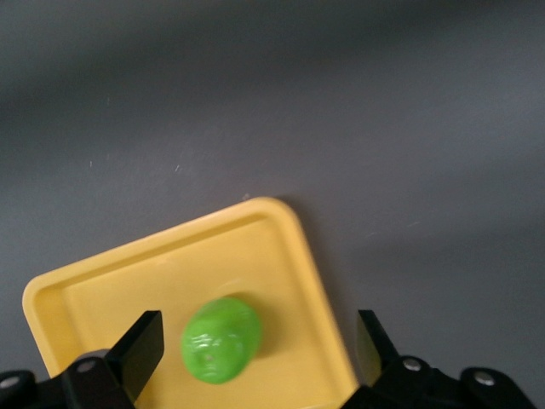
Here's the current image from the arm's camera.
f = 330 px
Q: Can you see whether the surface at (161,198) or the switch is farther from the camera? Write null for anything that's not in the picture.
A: null
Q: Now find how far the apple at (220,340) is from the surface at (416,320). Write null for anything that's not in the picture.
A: Straight line: 0.196 m.
